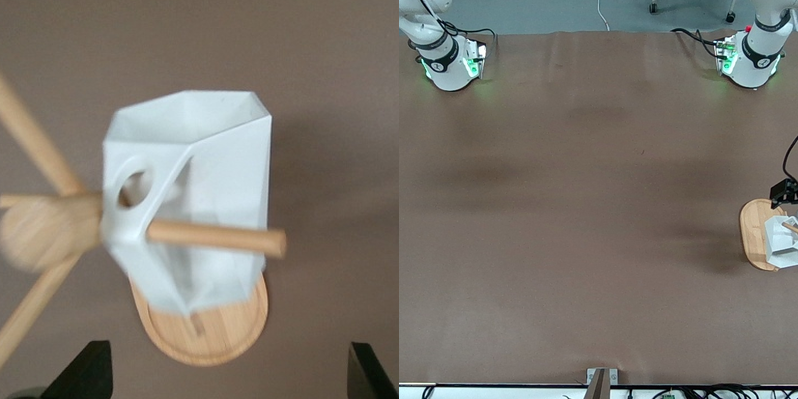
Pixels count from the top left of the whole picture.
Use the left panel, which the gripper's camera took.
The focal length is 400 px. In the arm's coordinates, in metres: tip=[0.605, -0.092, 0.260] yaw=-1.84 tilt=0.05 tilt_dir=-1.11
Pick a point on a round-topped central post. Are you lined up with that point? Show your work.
Round-topped central post: at (37, 236)
Spot straight below the gripper: (237, 258)
Offset right in the picture ≈ -0.062 m
Offset up in the picture ≈ 0.058 m
Picture right, in the arm's axes = (cos(yaw), sin(yaw)) = (cos(-1.84), sin(-1.84)) = (-0.266, -0.964)
Picture up, in the arm's axes = (-sin(yaw), cos(yaw)) = (0.964, -0.266)
Move = offset right × picture right + offset up × picture up = -0.062 × (-0.266, -0.964) + 0.058 × (0.964, -0.266) = (0.072, 0.044) m
Target = tip + move = (0.605, -0.092) + (0.072, 0.044) = (0.677, -0.048) m
Distance to move = √(0.072² + 0.044²) = 0.084 m
Lined up (within 0.02 m)? 0.084 ≥ 0.02, so no
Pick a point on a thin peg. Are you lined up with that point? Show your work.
Thin peg: at (215, 236)
Spot straight below the gripper: (237, 258)
Offset right in the picture ≈ -0.003 m
Offset up in the picture ≈ 0.054 m
Picture right, in the arm's axes = (cos(yaw), sin(yaw)) = (cos(-1.84), sin(-1.84)) = (-0.266, -0.964)
Picture up, in the arm's axes = (-sin(yaw), cos(yaw)) = (0.964, -0.266)
Move = offset right × picture right + offset up × picture up = -0.003 × (-0.266, -0.964) + 0.054 × (0.964, -0.266) = (0.053, -0.011) m
Target = tip + move = (0.605, -0.092) + (0.053, -0.011) = (0.658, -0.103) m
Distance to move = √(0.053² + (-0.011)²) = 0.054 m
Lined up (within 0.02 m)? 0.054 ≥ 0.02, so no
